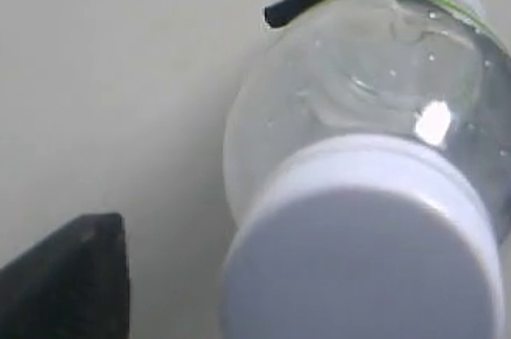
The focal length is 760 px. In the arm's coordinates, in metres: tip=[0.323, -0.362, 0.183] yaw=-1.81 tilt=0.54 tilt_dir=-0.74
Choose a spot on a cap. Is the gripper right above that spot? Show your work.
Cap: pixel (363, 316)
Going straight down, the gripper lands at: (378, 275)
Gap right in the picture ≈ -0.005 m
Gap up in the picture ≈ -0.004 m
Picture right, in the arm's axes = (cos(yaw), sin(yaw)) = (cos(-1.81), sin(-1.81)) = (-0.237, -0.972)
Picture up, in the arm's axes = (-sin(yaw), cos(yaw)) = (0.972, -0.237)
Move = gap right × picture right + gap up × picture up = -0.005 × (-0.237, -0.972) + (-0.004) × (0.972, -0.237) = (-0.003, 0.006) m
New position = tip + move = (0.323, -0.362) + (-0.003, 0.006) = (0.320, -0.356) m
Length of the move = √((-0.003)² + 0.006²) = 0.007 m
Lined up (within 0.02 m)? 0.007 < 0.02, so yes
